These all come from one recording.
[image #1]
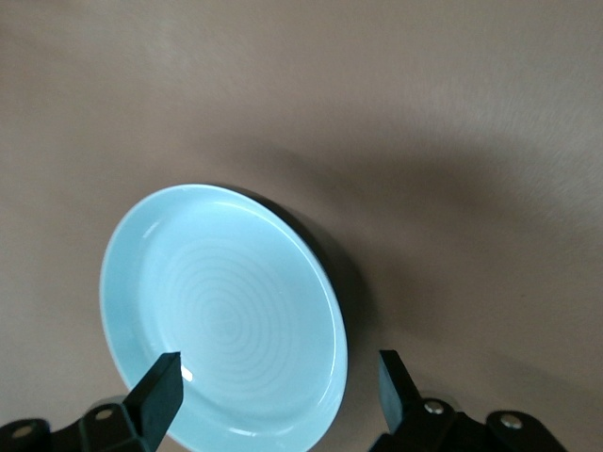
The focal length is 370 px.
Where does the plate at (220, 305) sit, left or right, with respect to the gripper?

For the plate at (220, 305), it's left.

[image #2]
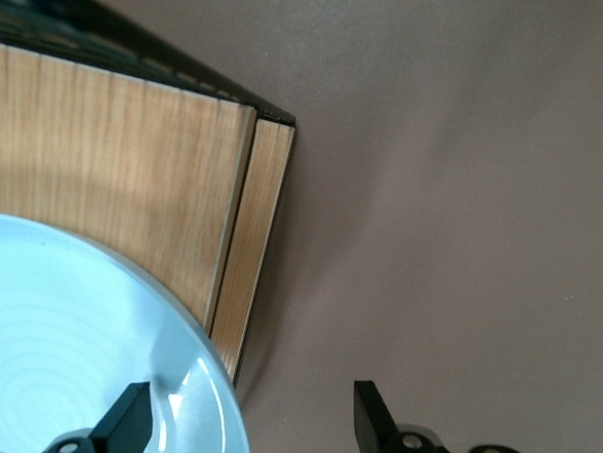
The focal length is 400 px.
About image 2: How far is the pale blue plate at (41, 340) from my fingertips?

Around 0.087 m to the pale blue plate at (41, 340).

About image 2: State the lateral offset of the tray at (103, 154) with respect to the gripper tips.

0.050 m to the left or so.

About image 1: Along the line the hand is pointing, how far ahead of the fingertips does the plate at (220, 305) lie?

0.078 m in the pointing direction.

